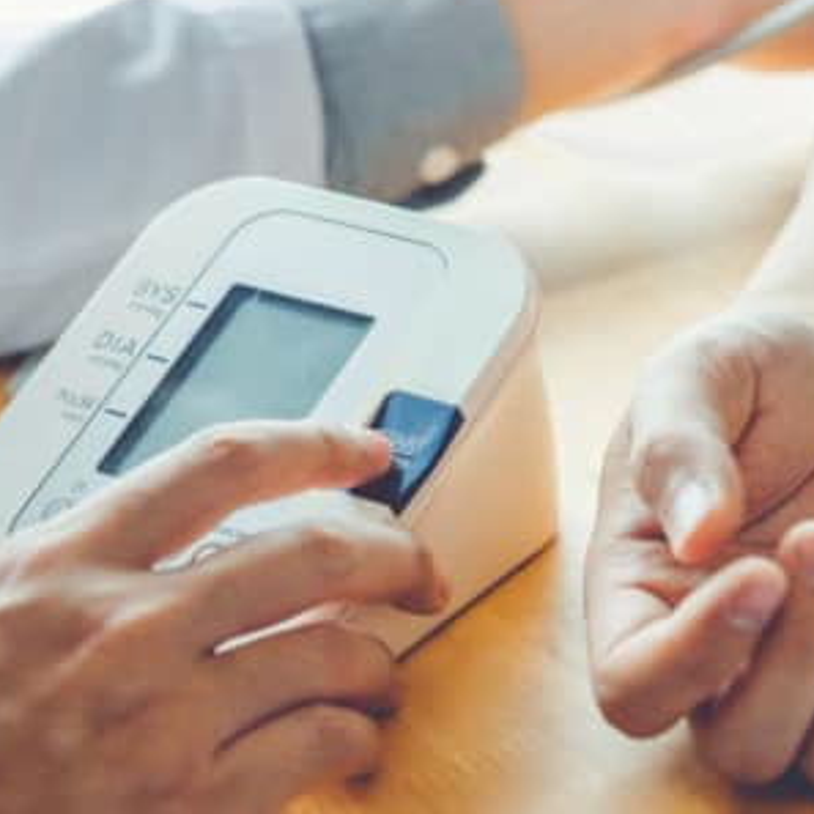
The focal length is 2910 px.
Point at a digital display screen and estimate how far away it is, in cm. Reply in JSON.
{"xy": [242, 371], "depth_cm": 70.7}
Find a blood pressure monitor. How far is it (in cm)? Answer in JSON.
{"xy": [291, 354], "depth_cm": 70.9}
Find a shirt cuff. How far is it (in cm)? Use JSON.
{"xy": [409, 69], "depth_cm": 89.2}
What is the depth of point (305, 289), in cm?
71.8
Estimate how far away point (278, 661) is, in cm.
65.4
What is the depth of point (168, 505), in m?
0.65
